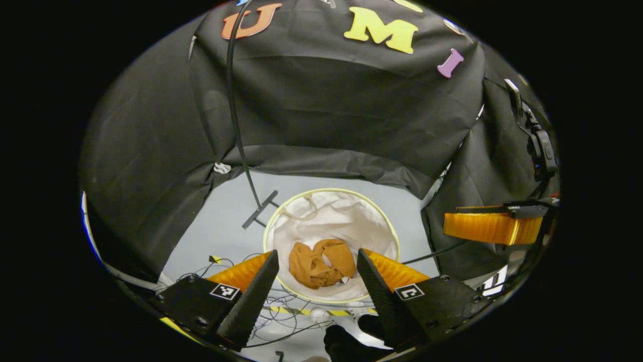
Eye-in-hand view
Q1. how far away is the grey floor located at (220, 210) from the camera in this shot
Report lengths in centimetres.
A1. Roughly 90.4 cm

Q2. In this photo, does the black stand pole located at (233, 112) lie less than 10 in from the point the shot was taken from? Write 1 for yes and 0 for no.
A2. 0

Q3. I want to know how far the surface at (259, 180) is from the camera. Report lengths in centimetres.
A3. Roughly 106.8 cm

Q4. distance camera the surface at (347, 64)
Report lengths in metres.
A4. Roughly 0.517 m

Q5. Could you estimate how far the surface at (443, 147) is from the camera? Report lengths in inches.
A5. Roughly 30.6 in

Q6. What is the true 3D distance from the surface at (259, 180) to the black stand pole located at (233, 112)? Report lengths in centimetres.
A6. Roughly 70.5 cm

